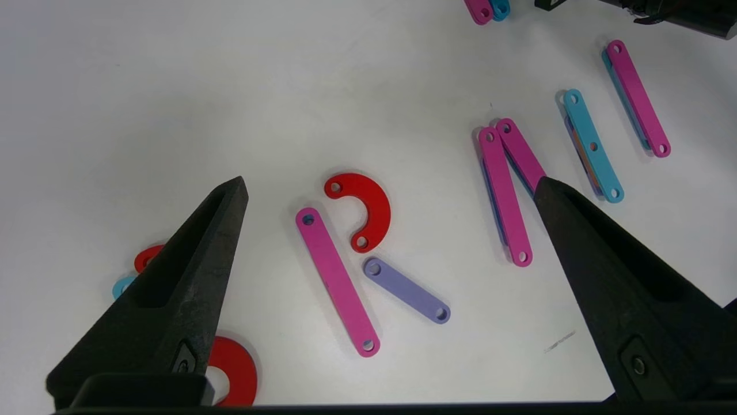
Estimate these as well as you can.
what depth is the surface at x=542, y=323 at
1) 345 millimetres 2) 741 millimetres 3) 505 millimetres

1

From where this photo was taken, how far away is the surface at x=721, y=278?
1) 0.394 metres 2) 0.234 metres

1

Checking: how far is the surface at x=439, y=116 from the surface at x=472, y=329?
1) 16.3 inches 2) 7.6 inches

2

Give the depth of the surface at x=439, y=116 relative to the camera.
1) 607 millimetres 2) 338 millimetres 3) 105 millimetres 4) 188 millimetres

2

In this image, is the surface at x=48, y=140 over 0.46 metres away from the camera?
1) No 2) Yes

1

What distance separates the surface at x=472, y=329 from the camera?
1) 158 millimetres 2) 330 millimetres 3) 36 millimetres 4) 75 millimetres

2

